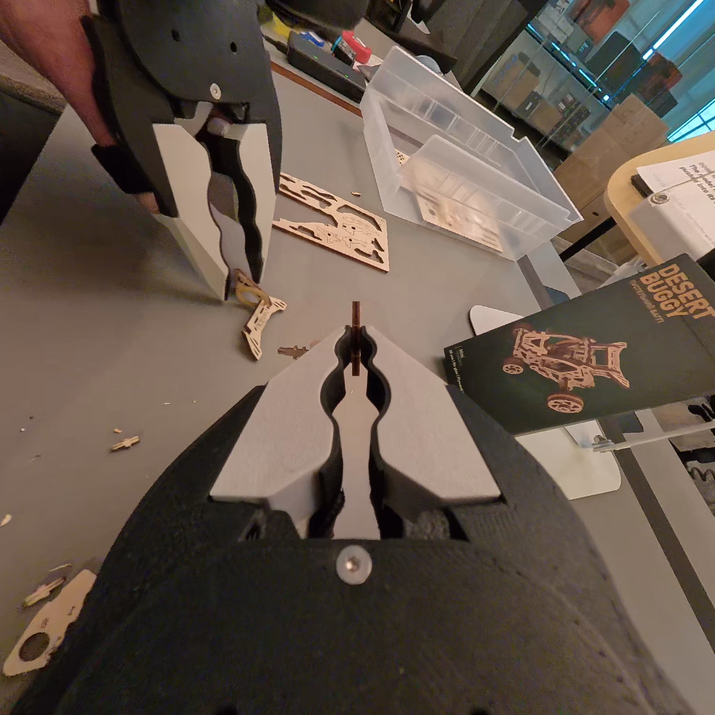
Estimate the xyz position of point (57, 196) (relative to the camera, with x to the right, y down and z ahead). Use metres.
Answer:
(-0.201, -0.108, 0.201)

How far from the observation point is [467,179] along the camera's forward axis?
352 mm

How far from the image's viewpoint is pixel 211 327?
208 millimetres

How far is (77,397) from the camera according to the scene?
0.157 meters

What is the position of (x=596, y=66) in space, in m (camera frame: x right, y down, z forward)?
(3.179, -3.867, 3.991)

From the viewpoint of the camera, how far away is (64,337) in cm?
16.6

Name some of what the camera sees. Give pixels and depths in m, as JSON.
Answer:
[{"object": "thin wooden strip", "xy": [355, 315], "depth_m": 0.143}]

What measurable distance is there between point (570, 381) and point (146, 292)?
1.003ft

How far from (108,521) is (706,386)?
335 millimetres

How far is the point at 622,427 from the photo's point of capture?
41.3 cm

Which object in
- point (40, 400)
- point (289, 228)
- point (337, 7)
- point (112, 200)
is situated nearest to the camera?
point (337, 7)

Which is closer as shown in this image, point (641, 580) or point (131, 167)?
point (131, 167)

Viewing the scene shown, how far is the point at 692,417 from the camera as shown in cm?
236.4

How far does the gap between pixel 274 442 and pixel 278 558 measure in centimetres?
2.9

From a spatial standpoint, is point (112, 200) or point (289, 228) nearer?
point (112, 200)

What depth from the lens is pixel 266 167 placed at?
0.195 meters

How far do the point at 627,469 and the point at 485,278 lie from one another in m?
0.298

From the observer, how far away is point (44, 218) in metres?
0.190
